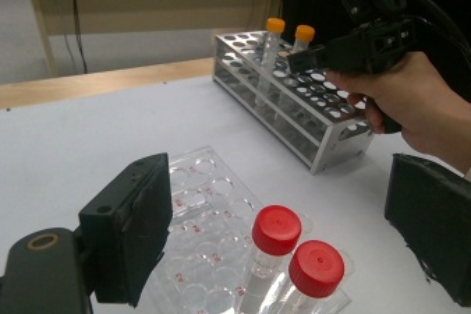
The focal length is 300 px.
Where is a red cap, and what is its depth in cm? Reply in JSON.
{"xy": [278, 223], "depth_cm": 13.2}
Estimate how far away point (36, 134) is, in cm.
33.3
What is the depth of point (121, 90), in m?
0.427
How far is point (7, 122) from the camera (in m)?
0.341
